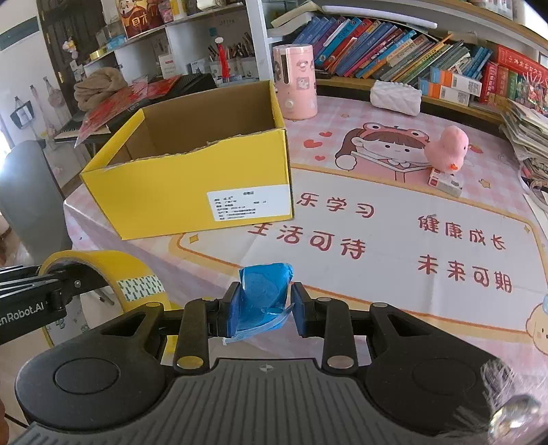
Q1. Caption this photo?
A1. A robot gripper holds a crumpled blue and white item near a yellow box on a cartoon tablecloth.

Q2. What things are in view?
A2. Yellow box, books, pink canister, white pouch, small pink object, tablecloth, gripper

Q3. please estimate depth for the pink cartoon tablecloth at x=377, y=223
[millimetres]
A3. 278 mm

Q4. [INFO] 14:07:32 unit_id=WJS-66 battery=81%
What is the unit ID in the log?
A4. WJS-66

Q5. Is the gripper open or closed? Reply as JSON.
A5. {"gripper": "closed"}

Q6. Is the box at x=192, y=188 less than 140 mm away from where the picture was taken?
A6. no

